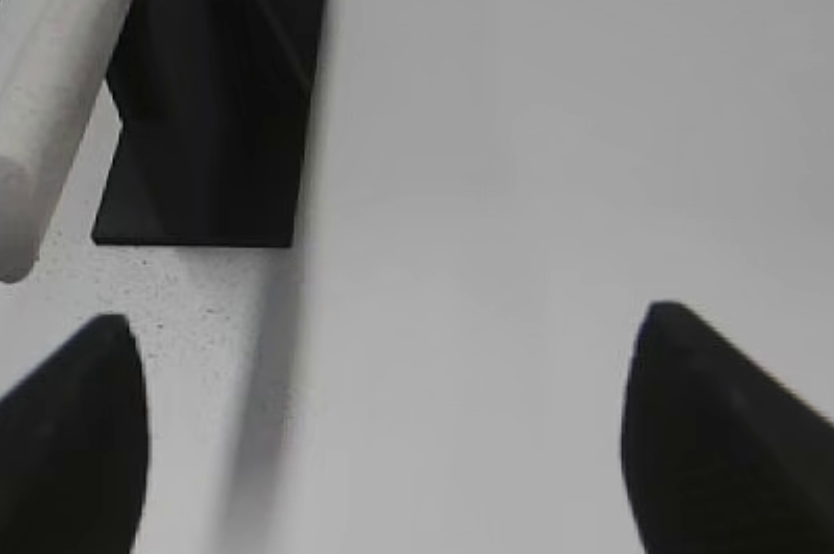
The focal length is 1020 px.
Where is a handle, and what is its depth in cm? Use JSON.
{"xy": [59, 78], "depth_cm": 24.8}
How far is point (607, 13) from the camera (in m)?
0.465
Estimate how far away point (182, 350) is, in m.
0.366
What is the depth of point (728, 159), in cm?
41.0
